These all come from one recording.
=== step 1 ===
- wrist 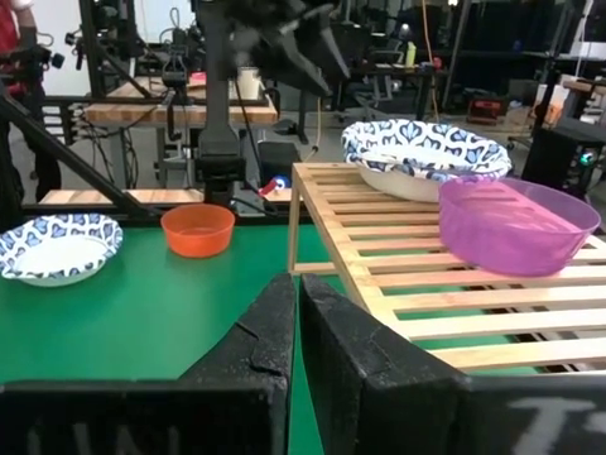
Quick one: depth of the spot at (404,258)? 34.9 centimetres.
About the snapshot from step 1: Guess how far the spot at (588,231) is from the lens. 31.5 centimetres.
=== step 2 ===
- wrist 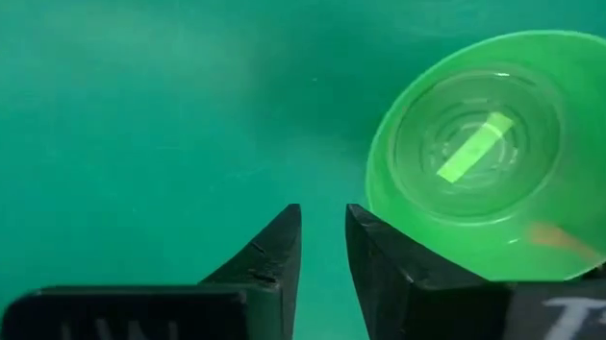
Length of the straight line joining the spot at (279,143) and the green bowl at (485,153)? 11.7 centimetres.
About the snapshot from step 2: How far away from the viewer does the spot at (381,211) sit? 18.6 centimetres.
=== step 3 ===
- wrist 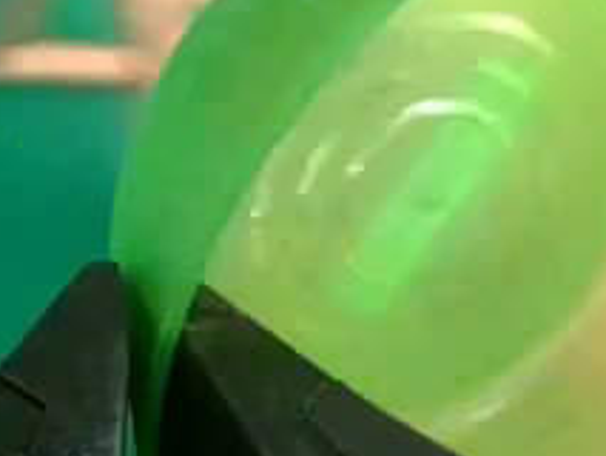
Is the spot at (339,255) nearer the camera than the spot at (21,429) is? No.
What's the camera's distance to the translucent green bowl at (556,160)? 16.7 centimetres.
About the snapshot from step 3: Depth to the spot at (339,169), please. 15.3 centimetres.
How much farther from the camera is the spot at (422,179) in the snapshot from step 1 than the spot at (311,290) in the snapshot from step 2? 19.3 centimetres.
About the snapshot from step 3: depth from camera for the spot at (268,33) 10.5 centimetres.
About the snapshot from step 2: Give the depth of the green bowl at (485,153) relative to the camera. 17.0 centimetres.
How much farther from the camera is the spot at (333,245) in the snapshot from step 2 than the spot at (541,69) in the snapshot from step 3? 5.8 centimetres.
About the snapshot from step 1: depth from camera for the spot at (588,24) 449.1 centimetres.
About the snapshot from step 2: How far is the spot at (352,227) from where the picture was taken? 9.7 centimetres.
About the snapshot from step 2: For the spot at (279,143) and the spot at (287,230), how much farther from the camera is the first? 11.4 centimetres.
